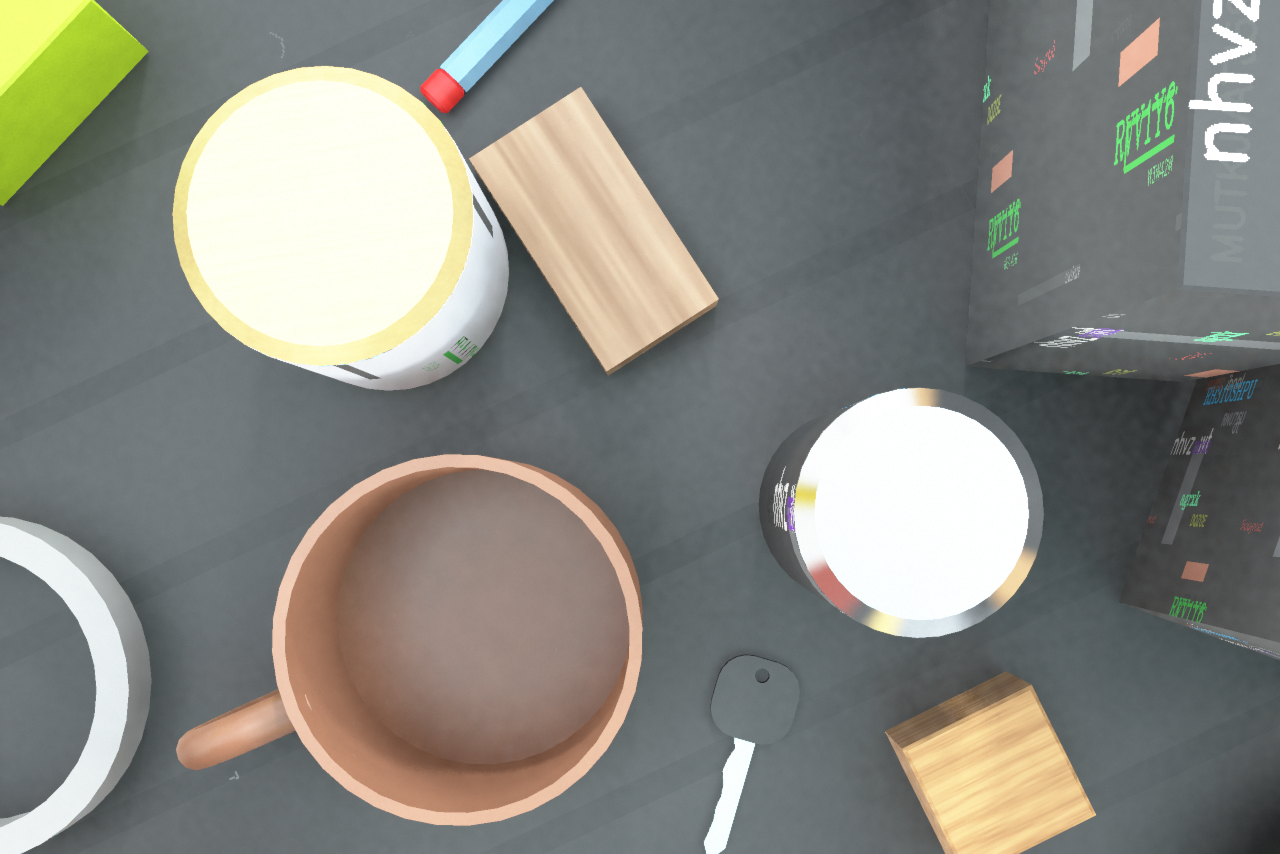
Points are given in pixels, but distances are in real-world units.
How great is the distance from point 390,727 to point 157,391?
0.114 metres

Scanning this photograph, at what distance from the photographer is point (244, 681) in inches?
21.37

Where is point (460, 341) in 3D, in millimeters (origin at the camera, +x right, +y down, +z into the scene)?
(-46, -22, 495)

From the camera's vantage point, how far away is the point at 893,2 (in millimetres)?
548

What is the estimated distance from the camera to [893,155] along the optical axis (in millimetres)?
547

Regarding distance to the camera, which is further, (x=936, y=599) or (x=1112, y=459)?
(x=1112, y=459)

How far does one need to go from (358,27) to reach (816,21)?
12.9cm

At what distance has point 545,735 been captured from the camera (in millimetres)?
538

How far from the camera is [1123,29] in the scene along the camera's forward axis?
15.00 inches

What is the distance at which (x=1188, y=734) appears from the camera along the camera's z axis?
0.542 metres

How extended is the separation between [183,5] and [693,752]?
0.253 metres

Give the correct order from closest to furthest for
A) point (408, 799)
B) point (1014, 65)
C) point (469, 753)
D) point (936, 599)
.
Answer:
point (936, 599) → point (408, 799) → point (1014, 65) → point (469, 753)

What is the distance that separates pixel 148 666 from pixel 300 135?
0.185 metres

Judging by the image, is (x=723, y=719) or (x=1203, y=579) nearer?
(x=1203, y=579)

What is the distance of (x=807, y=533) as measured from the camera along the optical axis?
41.2 centimetres

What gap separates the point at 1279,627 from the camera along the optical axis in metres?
0.408

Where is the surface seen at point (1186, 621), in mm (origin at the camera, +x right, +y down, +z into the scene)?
(138, 49, 492)
